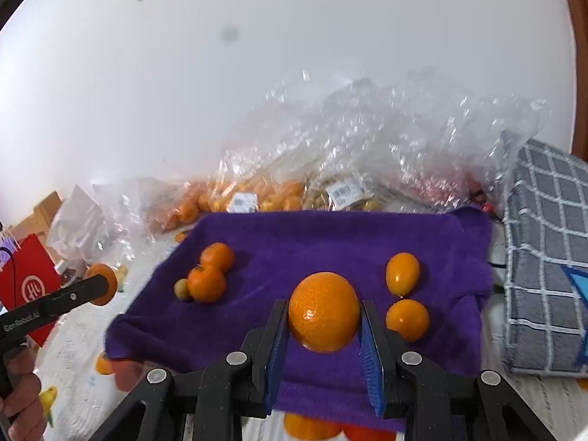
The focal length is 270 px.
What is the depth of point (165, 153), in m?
0.48
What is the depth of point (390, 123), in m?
0.33
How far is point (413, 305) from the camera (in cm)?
19.4
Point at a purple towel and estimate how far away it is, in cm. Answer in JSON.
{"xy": [279, 248], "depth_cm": 32.4}
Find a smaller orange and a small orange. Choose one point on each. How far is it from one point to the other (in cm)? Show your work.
Smaller orange: pixel (218, 254), depth ~ 29.0 cm
Small orange: pixel (324, 305), depth ~ 10.8 cm
Difference in the image plane ~ 12.1 cm
Depth difference = 29.0 - 10.8 = 18.2 cm
Distance = sqrt(difference in the image plane**2 + depth difference**2) = sqrt(12.1**2 + 18.2**2) = 21.9 cm
